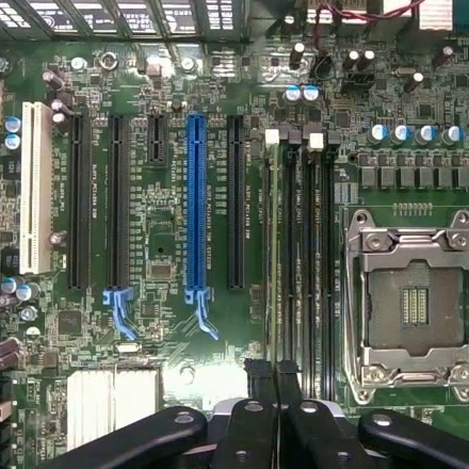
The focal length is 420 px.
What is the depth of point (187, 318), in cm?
22.1
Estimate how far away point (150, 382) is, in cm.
21.1
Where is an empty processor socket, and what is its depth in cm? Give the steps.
Location: (413, 304)
Edge pixels: (415, 227), (419, 384)
Span in pixels = sqrt((419 - 415)^2 + (384 - 227)^2) = 157 px
Real span ≈ 8.2 cm
Depth = focal length * real span / span in pixels = 420 * 8.2 / 157 = 21.9 cm
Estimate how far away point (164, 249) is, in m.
0.222
